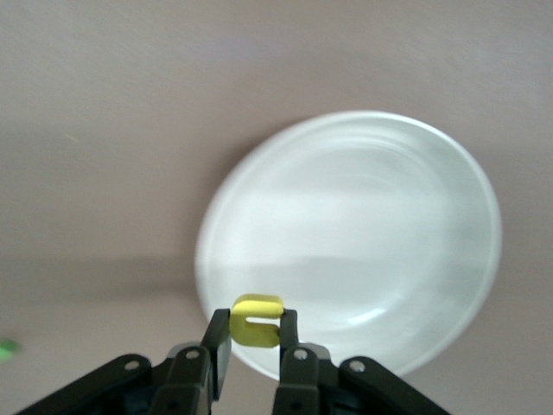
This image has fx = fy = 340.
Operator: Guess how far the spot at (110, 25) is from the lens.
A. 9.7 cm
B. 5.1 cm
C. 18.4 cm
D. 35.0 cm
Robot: C. 18.4 cm
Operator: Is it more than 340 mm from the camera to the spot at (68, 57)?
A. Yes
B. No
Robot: B. No
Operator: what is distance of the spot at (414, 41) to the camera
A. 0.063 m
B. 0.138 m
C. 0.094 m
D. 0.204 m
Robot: D. 0.204 m
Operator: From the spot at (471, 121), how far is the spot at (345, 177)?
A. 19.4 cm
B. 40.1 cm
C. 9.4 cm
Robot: C. 9.4 cm
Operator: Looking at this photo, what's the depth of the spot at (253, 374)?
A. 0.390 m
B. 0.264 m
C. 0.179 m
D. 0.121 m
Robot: B. 0.264 m
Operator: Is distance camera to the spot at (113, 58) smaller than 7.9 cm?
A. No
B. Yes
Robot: A. No
